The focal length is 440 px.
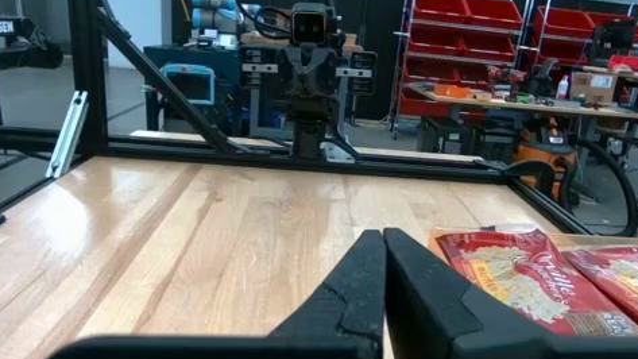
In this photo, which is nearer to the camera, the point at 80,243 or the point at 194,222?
the point at 80,243

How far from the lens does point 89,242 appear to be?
47.6 cm

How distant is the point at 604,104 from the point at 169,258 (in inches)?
147.21

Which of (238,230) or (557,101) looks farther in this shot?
(557,101)

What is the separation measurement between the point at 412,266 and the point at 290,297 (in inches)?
13.52

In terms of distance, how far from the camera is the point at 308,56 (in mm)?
563

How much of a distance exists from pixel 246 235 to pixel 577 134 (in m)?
3.42

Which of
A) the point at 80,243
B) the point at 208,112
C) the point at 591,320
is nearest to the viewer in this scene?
the point at 591,320

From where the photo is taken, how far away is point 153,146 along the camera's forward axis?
0.76m

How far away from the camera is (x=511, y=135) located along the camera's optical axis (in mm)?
3001

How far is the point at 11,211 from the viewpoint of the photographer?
529 millimetres

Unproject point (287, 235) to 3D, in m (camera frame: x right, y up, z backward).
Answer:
(-0.036, -0.067, -0.525)

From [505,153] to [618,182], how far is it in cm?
94.7

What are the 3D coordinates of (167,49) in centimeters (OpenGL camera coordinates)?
(-90.2, 78.0, -262.2)

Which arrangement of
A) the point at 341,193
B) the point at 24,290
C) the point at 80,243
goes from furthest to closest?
the point at 341,193, the point at 80,243, the point at 24,290

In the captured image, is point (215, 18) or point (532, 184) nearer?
point (532, 184)

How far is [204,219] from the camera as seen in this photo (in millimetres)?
551

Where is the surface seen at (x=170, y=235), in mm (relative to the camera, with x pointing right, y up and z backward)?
(-168, -64, -503)

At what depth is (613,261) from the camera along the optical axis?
39.0 cm

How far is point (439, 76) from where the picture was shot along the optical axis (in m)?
4.27

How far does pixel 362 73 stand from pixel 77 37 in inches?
17.43

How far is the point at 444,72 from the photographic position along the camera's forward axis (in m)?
4.30

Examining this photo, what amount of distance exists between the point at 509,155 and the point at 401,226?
2721 mm
